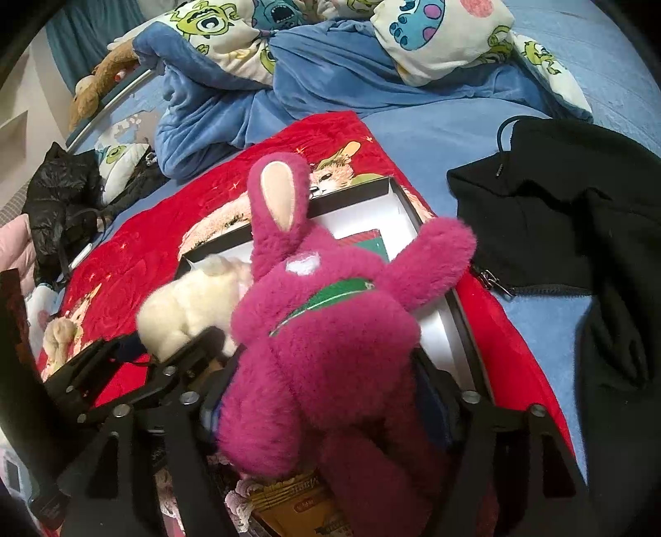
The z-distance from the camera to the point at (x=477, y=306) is 138 mm.
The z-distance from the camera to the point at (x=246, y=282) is 148 mm.
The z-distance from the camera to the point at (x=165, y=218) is 417 mm.
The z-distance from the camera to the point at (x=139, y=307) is 268 mm.
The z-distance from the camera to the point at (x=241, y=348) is 101 mm.
